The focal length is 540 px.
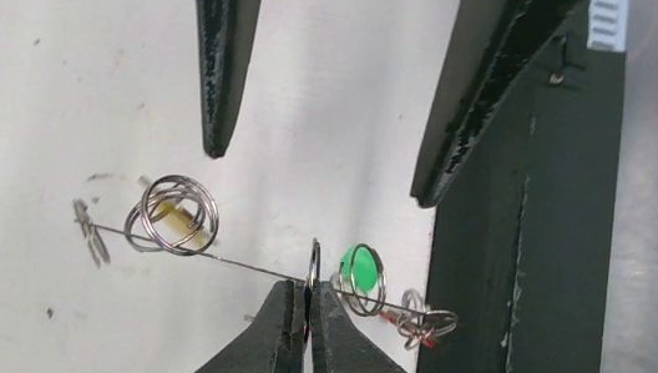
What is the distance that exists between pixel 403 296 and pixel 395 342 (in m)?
0.032

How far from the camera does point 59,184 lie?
1.192 feet

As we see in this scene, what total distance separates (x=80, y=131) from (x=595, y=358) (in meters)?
0.390

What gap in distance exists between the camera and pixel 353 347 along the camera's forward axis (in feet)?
0.310

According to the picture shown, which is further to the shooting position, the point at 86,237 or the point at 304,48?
the point at 304,48

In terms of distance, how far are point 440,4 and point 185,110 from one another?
20.2 cm

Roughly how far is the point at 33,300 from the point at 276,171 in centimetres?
18.3

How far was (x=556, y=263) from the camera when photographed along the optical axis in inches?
15.03

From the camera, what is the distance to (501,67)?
0.384ft

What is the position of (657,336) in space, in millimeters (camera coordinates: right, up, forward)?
(232, -106, 378)

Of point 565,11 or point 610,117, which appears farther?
point 610,117

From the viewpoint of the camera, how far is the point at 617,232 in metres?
0.391

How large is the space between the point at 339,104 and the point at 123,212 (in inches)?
6.58

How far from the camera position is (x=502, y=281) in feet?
1.237

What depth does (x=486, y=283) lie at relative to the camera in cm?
37.6

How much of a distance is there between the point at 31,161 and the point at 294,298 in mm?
312

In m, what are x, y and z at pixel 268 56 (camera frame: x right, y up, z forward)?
(-0.043, 0.092, 0.393)

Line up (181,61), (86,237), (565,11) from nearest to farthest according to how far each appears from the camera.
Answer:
(565,11), (86,237), (181,61)

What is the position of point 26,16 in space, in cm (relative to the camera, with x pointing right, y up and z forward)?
(-21.4, 12.0, 38.4)

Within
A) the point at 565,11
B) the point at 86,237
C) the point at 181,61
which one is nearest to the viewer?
the point at 565,11

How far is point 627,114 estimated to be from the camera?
410mm

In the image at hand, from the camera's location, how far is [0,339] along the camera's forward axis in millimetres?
341

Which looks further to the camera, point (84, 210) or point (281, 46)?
point (281, 46)
